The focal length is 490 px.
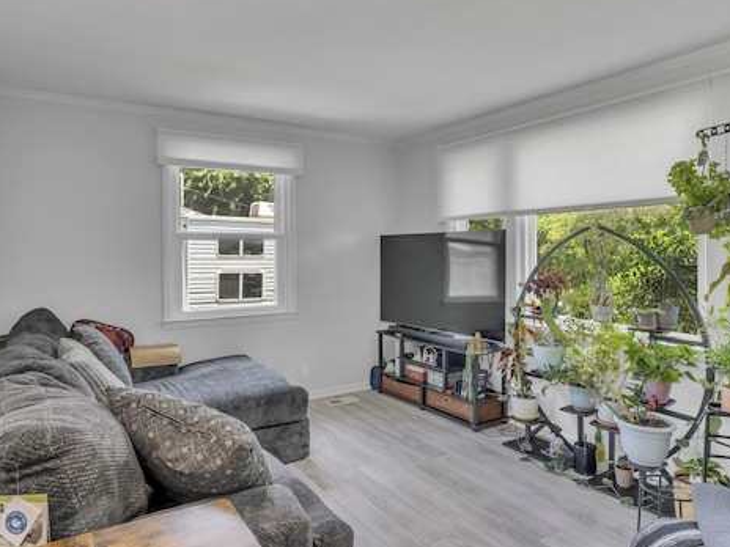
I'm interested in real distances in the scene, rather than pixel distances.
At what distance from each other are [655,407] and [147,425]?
2.47m

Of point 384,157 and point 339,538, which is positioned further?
point 384,157

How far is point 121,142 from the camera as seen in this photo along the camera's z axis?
356cm

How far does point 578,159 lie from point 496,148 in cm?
73

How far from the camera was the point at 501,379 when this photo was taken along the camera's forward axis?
4013 mm

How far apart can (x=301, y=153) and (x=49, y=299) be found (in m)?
2.28

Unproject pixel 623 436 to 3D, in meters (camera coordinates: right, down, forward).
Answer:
(1.29, 0.82, 2.57)

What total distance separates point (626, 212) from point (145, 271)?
3.42 metres

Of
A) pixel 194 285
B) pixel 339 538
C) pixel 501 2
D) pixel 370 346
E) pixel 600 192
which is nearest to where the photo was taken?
pixel 339 538

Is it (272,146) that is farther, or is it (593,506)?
(272,146)

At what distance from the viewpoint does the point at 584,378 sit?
2.88 metres

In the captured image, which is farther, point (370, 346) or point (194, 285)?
point (370, 346)

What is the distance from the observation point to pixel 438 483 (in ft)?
9.55

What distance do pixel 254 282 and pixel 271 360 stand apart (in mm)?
707

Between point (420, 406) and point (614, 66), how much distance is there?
284 cm

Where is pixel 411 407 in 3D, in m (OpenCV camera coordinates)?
(0.39, 1.14, 4.25)

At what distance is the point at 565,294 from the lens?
341cm

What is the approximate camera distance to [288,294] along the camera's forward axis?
172 inches

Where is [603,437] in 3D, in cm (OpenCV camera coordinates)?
(153, 106, 329)

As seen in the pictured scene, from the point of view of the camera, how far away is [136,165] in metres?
3.62

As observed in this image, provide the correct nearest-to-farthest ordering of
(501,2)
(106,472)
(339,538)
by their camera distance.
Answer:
(106,472)
(339,538)
(501,2)

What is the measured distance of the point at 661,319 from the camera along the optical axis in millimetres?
2816

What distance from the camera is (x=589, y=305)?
123 inches
